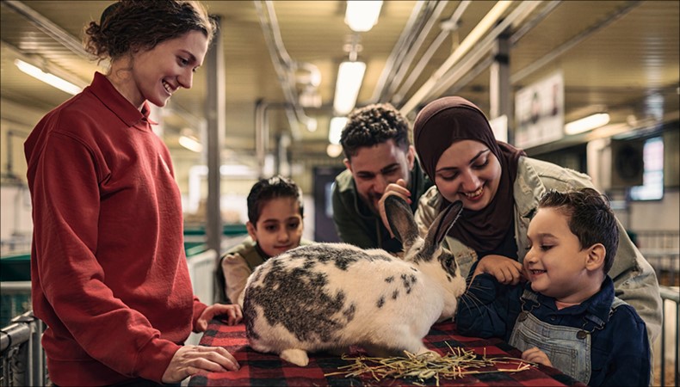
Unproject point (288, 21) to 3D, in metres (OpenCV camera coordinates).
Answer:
(-0.50, -1.69, 5.53)

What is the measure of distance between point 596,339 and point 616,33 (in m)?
5.58

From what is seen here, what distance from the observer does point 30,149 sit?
4.56ft

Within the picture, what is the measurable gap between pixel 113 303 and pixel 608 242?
47.1 inches

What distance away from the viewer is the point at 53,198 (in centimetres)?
122

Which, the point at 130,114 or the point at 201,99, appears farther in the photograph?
the point at 201,99

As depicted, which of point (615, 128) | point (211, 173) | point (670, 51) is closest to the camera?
point (211, 173)

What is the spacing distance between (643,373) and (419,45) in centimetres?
533

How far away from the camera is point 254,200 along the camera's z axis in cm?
219

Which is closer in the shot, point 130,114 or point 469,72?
point 130,114

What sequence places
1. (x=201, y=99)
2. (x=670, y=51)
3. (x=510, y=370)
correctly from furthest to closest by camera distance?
(x=201, y=99), (x=670, y=51), (x=510, y=370)

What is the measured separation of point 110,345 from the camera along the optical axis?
3.96ft

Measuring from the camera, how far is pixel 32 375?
6.97 feet

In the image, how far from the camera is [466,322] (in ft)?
4.91

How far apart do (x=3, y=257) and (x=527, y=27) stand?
13.8ft

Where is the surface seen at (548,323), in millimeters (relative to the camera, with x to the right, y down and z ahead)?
(541, 338, 1467)

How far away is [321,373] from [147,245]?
1.87ft

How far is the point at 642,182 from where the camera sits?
988cm

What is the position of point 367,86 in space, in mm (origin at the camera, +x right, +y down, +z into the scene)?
(438, -1676, 8859)

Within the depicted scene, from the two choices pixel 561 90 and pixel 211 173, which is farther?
pixel 211 173

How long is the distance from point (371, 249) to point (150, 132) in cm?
70

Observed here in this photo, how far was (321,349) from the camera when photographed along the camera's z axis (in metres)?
1.26

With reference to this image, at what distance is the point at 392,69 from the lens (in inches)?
292
